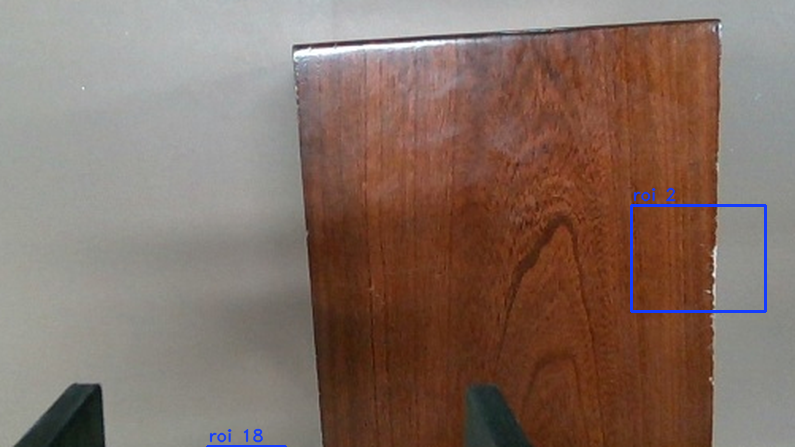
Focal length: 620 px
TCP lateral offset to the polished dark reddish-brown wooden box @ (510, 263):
Right 0.125m.
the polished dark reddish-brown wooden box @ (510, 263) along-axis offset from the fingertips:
0.215m.
